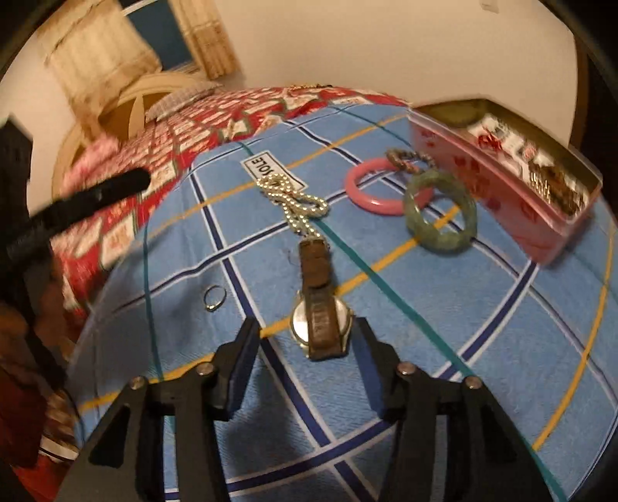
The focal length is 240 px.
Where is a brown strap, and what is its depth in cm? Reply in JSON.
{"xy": [325, 340], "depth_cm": 10.8}
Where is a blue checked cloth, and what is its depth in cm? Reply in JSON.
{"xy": [305, 436], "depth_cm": 9.1}
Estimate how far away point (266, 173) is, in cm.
23.5
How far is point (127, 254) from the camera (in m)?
0.21
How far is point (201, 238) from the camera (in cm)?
19.3
